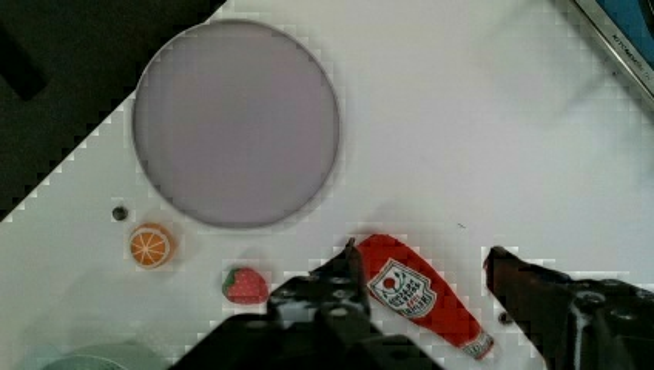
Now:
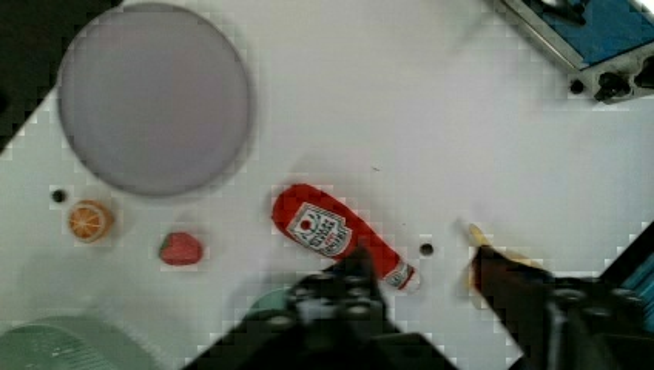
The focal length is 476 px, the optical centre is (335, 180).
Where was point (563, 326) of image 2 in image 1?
on the gripper
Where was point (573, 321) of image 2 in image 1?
on the gripper
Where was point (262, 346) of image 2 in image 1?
on the gripper
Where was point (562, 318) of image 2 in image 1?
on the gripper
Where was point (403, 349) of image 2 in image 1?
on the gripper
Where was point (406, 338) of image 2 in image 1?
on the gripper
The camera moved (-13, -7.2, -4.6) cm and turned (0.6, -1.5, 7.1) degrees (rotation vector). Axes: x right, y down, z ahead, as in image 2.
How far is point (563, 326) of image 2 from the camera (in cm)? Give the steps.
In image 1: it moves with the camera, so can't triangulate
Depth ≈ 11.9 cm
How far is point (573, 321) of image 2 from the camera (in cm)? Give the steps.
In image 1: it moves with the camera, so can't triangulate
Depth ≈ 11.5 cm
